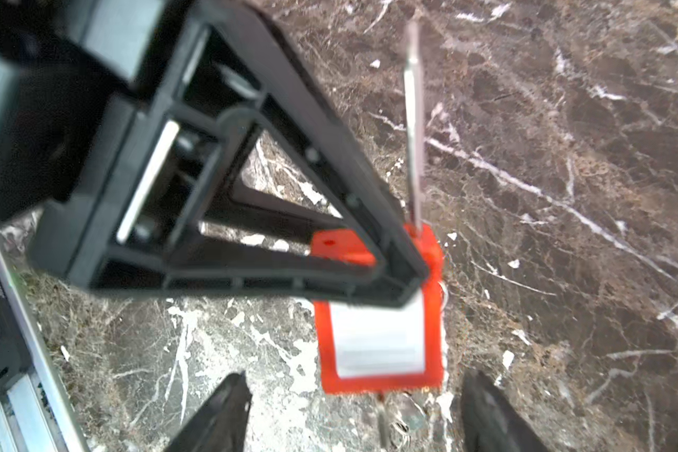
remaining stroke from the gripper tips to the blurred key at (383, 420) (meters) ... 0.103
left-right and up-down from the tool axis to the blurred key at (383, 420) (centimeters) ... right: 2.5, then down: 17.7
